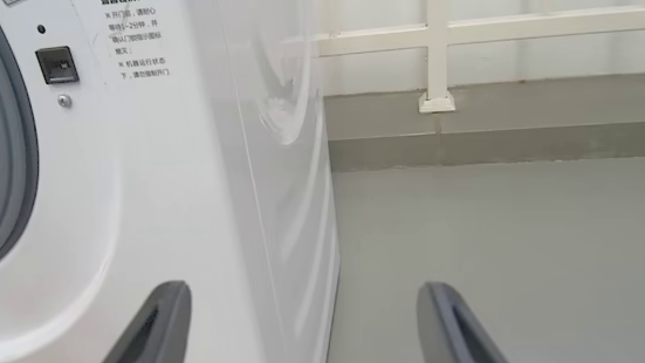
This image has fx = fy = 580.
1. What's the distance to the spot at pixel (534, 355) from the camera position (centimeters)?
72.5 cm.
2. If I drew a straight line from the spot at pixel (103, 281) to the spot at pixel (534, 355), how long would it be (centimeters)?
55.3 cm.
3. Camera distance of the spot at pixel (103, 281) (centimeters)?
41.1 cm.
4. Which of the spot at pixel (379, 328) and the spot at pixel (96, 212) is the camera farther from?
The spot at pixel (379, 328).
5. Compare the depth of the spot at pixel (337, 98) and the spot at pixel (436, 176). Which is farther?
The spot at pixel (337, 98).
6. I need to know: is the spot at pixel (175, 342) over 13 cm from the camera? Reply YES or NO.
NO.
